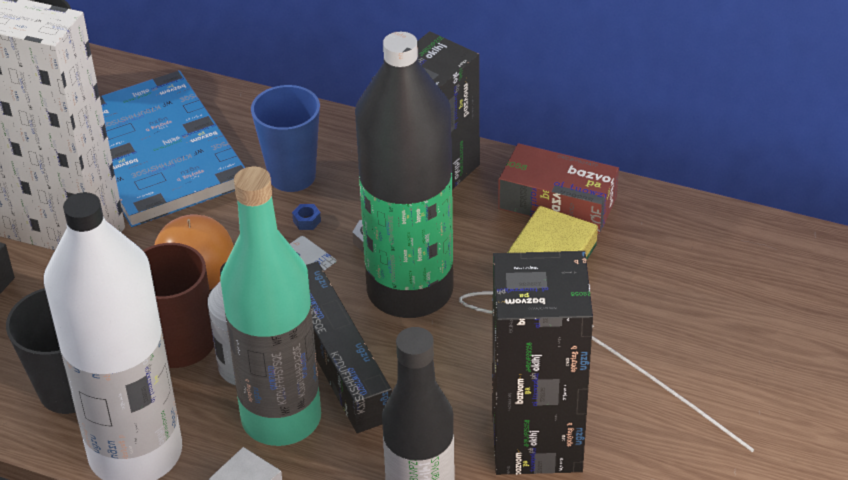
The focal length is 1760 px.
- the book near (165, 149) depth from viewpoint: 6 ft.
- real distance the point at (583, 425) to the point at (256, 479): 1 ft.
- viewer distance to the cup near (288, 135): 6 ft.
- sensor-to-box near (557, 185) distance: 6 ft.
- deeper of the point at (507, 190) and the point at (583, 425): The point at (507, 190).
